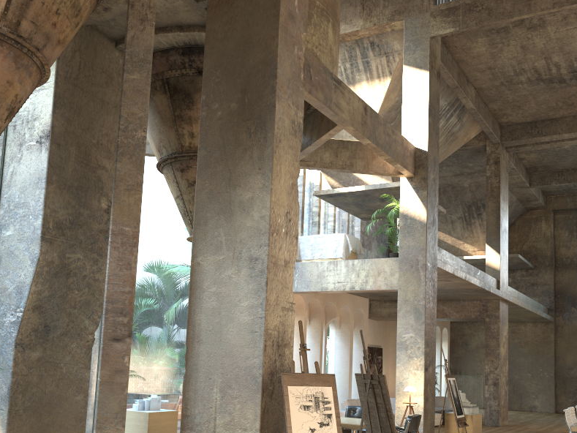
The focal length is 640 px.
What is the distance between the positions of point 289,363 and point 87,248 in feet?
12.6

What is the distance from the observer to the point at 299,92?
7910mm

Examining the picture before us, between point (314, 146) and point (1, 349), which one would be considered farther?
point (314, 146)

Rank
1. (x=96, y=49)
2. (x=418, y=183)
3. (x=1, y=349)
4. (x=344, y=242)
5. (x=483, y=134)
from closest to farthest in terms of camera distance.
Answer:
1. (x=1, y=349)
2. (x=96, y=49)
3. (x=418, y=183)
4. (x=344, y=242)
5. (x=483, y=134)

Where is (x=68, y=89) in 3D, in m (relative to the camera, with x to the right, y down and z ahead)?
(-3.11, -1.78, 9.41)

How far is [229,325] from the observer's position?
710cm

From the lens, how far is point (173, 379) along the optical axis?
51357 mm

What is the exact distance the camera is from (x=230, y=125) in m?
7.70

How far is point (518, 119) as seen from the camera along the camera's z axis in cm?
2005

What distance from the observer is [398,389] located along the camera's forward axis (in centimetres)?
1294

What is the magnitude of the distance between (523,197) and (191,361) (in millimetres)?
22295

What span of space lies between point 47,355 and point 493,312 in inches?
561

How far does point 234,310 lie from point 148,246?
1993 inches

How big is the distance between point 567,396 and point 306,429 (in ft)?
77.2

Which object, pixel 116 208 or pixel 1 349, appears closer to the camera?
pixel 116 208

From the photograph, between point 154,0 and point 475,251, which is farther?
point 475,251

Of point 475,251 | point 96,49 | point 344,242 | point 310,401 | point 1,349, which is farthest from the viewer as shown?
point 475,251

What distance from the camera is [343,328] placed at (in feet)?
64.9

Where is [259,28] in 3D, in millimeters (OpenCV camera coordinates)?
(-329, -2172, 7782)

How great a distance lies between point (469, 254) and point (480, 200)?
2796mm

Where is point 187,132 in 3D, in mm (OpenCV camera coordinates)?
(-1599, -1313, 10438)

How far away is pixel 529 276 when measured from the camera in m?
27.9

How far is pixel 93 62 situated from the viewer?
388 inches
